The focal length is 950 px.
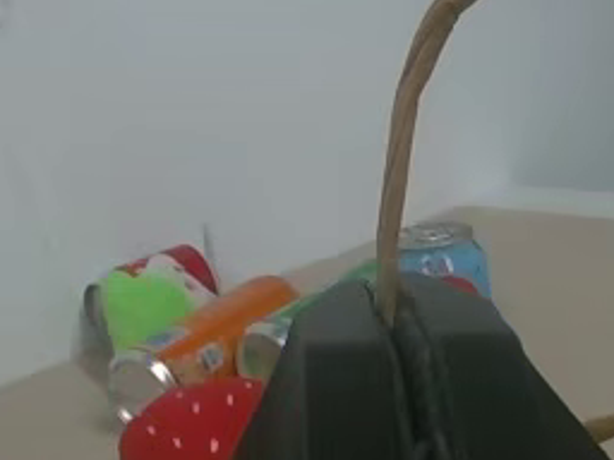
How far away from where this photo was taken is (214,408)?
0.465 metres

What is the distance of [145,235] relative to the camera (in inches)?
29.79

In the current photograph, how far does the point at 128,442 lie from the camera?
0.471 meters

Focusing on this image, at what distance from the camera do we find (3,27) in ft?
2.211

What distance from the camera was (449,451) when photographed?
65mm

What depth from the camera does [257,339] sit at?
56.4 centimetres

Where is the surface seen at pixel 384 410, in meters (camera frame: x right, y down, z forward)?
(0.006, 0.013, 0.069)

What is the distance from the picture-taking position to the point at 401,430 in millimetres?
68

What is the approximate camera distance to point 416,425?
6.9 cm

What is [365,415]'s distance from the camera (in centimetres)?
6.9

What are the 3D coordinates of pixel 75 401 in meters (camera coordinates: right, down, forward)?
(-0.156, 0.115, 0.639)
